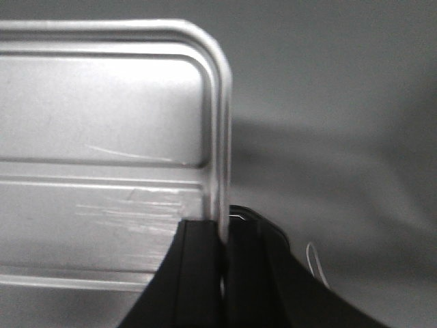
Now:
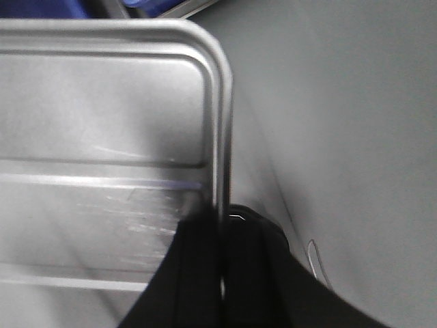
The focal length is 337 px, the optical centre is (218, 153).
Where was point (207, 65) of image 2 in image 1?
[206, 66]
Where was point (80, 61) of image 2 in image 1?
[82, 61]
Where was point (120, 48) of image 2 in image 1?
[121, 49]
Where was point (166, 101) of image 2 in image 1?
[166, 100]
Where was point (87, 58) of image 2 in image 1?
[88, 58]
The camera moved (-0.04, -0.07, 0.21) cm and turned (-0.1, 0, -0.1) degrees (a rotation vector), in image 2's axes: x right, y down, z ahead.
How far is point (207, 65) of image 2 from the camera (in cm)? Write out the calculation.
Same point in image 1: (206, 66)
Lens distortion: small
Without the rotation = (206, 66) rotated by (0.1, 0, 0.1) degrees = (206, 65)
Parallax in x = 206 - 207 = -1 px, too small to triangulate
Depth by eye ~ 11.0 cm
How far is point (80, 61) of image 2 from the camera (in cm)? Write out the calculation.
Same point in image 1: (82, 61)
Lens distortion: small
Without the rotation = (82, 61) rotated by (0.1, 0, 0.1) degrees = (82, 60)
Parallax in x = 82 - 80 = 2 px, too small to triangulate
Depth by eye ~ 11.6 cm
